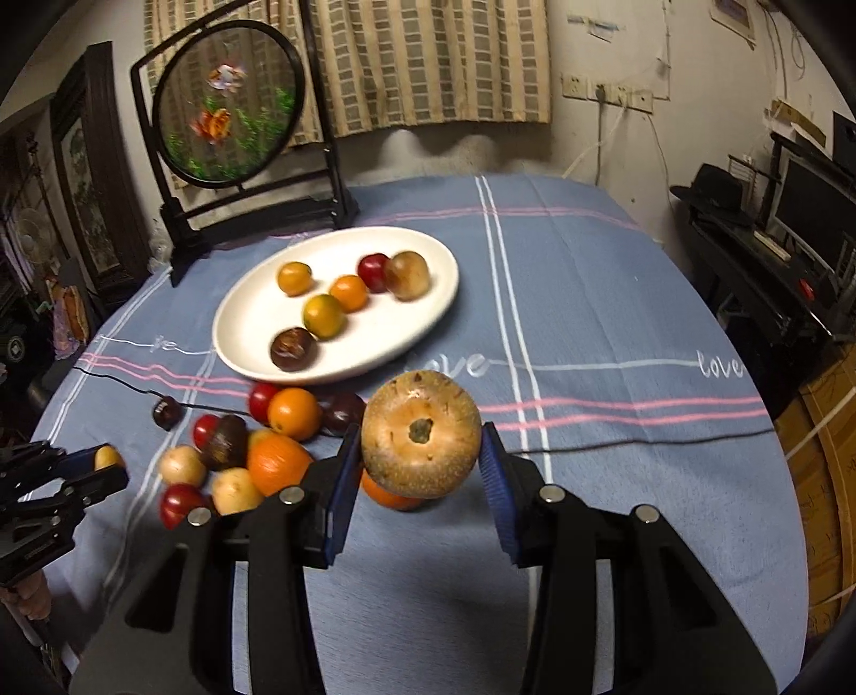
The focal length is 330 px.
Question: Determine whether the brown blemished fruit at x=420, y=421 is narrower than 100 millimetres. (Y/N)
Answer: Y

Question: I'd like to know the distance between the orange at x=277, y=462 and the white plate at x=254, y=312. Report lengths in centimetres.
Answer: I'd say 22.2 centimetres.

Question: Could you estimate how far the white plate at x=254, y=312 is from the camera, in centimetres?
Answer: Roughly 33.2 centimetres from the viewpoint.

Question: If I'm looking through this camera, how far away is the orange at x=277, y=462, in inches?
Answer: Maybe 6.6 inches.

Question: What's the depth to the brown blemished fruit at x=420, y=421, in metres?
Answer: Approximately 0.105 metres.

